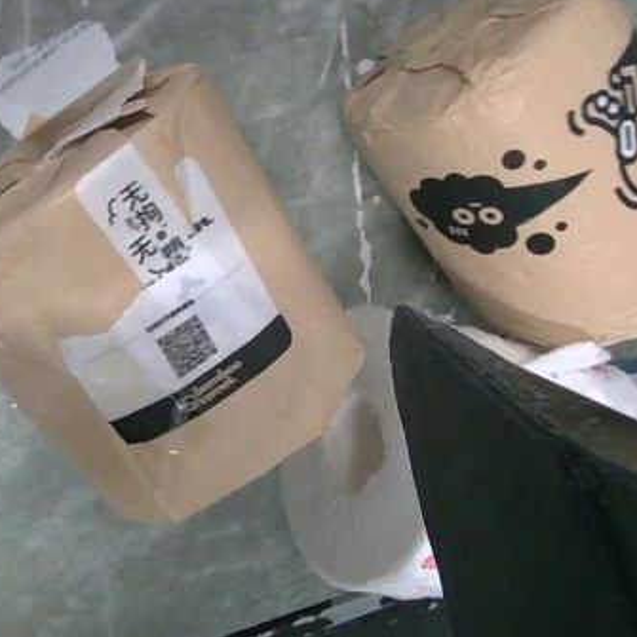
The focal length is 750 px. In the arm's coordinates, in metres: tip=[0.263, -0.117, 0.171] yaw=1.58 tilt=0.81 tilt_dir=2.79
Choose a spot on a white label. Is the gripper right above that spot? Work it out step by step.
White label: pixel (219, 297)
Spot straight below the gripper: (145, 273)
Error right in the image ≈ 0.022 m
Error up in the image ≈ -0.009 m
Image right, in the arm's axes = (cos(yaw), sin(yaw)) = (cos(1.58), sin(1.58)) = (-0.009, 1.000)
Image up, in the arm's axes = (-sin(yaw), cos(yaw)) = (-1.000, -0.009)
Move = error right × image right + error up × image up = 0.022 × (-0.009, 1.000) + (-0.009) × (-1.000, -0.009) = (0.009, 0.022) m
Target = tip + move = (0.263, -0.117) + (0.009, 0.022) = (0.272, -0.095) m
Length of the move = √(0.009² + 0.022²) = 0.024 m
Lined up (within 0.02 m)? 0.024 ≥ 0.02, so no
